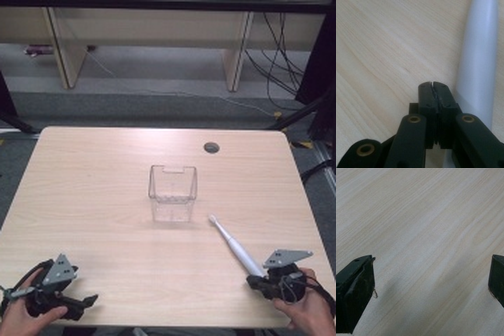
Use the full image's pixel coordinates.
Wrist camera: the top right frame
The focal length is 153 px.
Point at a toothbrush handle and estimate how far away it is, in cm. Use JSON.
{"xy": [478, 59], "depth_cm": 11.4}
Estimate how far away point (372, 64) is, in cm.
13.5
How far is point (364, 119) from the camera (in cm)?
11.8
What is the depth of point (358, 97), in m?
0.125
